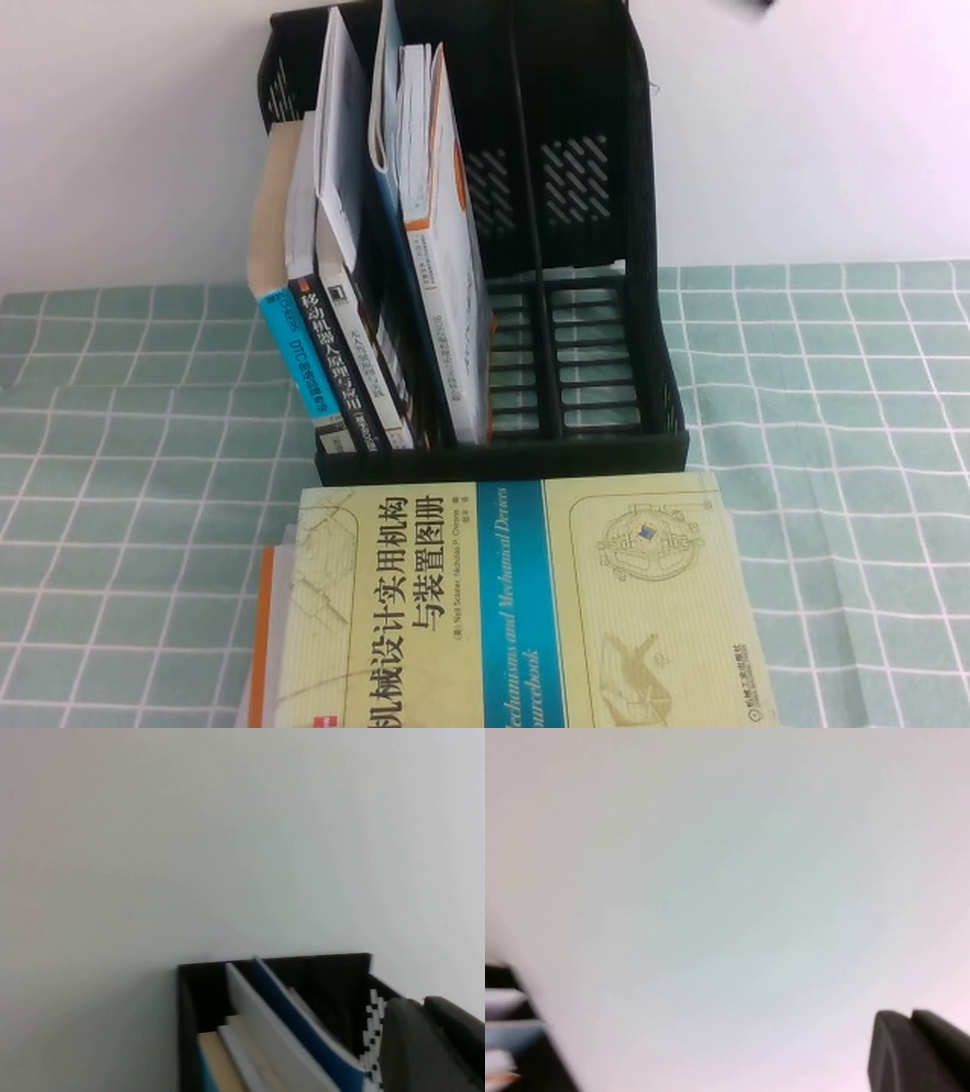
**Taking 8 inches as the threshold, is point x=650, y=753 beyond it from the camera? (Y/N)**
Y

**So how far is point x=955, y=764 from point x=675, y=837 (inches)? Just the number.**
9.5

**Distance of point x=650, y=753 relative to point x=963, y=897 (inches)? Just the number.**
11.2

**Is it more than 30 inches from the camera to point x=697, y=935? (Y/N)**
N

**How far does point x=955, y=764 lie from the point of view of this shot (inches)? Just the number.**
15.1

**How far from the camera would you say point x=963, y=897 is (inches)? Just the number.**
15.2

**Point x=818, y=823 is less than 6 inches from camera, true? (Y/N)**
N

